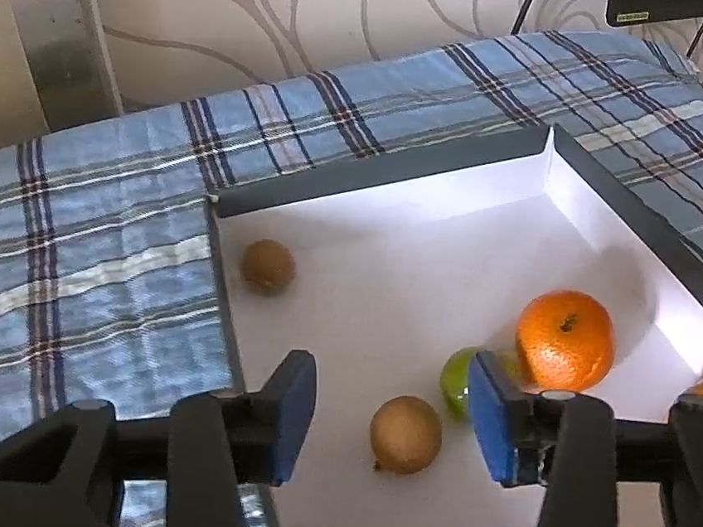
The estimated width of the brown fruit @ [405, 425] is 1 inch.
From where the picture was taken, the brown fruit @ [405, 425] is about 7 inches away.
